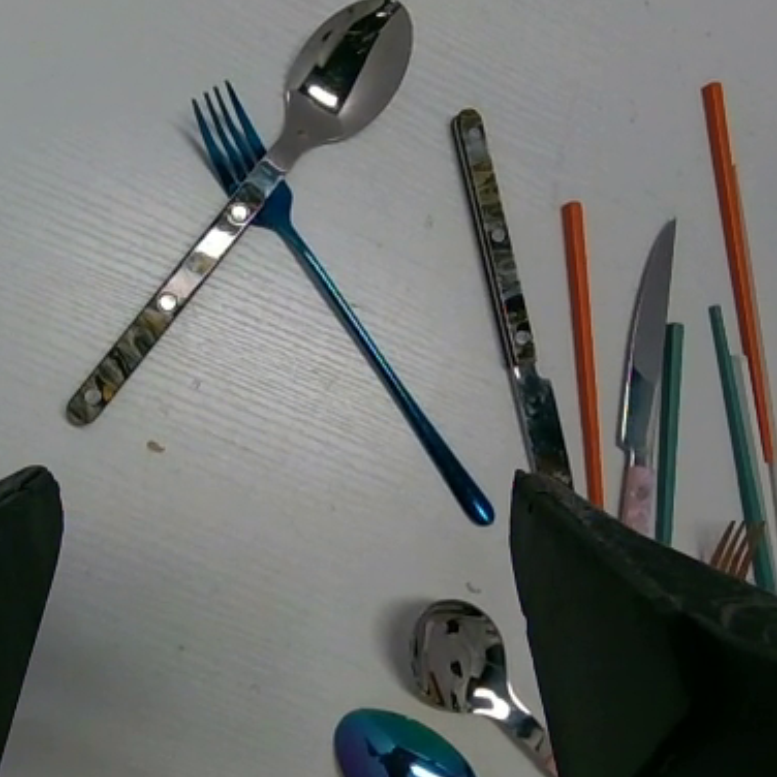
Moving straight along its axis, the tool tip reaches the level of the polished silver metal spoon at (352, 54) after 233 mm.
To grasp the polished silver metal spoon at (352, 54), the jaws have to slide right.
